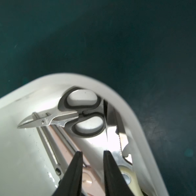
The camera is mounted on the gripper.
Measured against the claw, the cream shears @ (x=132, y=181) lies right.
